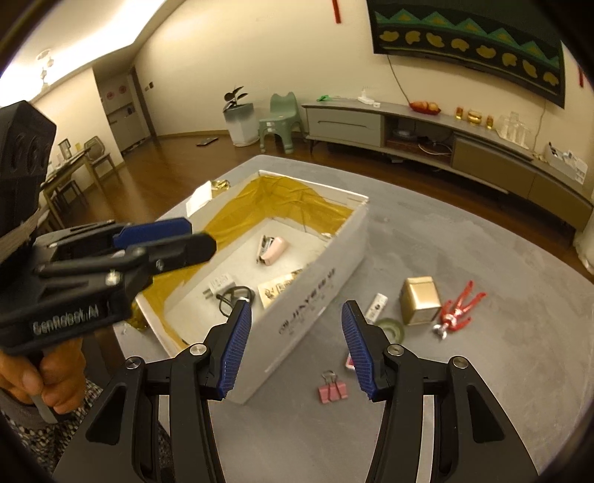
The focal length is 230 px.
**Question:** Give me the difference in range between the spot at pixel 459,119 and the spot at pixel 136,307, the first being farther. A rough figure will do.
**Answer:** 0.8 metres

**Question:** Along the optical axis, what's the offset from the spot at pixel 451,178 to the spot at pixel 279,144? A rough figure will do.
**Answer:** 0.8 metres

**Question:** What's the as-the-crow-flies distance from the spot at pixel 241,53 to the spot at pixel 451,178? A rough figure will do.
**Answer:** 2.3 metres

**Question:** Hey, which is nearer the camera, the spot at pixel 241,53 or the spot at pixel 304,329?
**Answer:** the spot at pixel 304,329

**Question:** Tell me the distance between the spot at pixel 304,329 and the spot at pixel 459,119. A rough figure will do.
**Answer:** 1.7 metres

